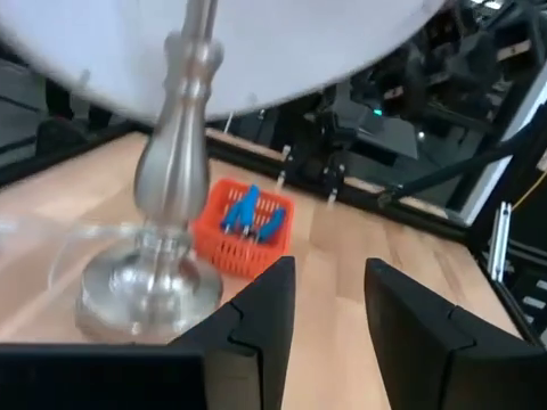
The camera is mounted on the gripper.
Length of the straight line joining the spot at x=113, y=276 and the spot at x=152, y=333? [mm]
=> 69 millimeters or so.
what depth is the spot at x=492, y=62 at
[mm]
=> Estimated at 398 millimeters.
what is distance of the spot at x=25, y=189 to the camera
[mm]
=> Maybe 480 millimeters.
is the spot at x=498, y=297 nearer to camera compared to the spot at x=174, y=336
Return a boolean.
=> False
